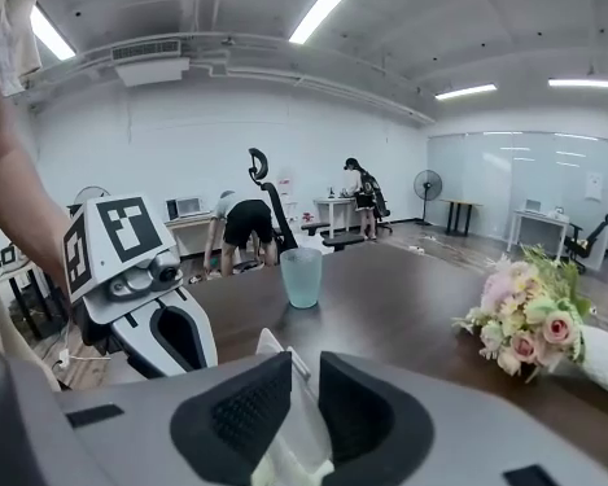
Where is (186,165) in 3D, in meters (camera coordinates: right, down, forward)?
(-1.869, -1.262, 2.760)

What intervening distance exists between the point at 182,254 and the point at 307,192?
2.509 m

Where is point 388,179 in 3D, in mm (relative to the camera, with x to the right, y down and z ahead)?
(1981, -1522, 4335)

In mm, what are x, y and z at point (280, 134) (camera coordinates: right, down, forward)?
(-413, -1942, 3252)

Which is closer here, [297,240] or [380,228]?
[297,240]

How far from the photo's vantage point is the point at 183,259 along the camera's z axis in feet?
10.000

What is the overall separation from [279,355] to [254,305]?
30.4 centimetres

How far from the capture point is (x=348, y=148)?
3.799 m

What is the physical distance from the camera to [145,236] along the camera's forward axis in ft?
0.477

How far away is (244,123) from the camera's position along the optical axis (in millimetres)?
2982

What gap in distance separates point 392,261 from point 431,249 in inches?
117.64

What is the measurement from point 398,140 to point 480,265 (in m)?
3.485

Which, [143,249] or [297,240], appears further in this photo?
[297,240]

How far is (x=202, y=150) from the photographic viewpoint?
9.259 feet

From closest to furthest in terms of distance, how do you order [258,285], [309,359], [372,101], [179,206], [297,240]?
[309,359] < [258,285] < [297,240] < [179,206] < [372,101]

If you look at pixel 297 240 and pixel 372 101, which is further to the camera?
pixel 372 101

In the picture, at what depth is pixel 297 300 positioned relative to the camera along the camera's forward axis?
35.7cm

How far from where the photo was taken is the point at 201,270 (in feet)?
8.608

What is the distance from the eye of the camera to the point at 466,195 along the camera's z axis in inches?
146.75

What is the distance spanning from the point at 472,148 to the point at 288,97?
4098 millimetres

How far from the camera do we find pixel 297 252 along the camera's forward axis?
380mm

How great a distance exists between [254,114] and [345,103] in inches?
75.52

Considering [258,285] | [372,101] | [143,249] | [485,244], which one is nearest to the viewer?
[143,249]
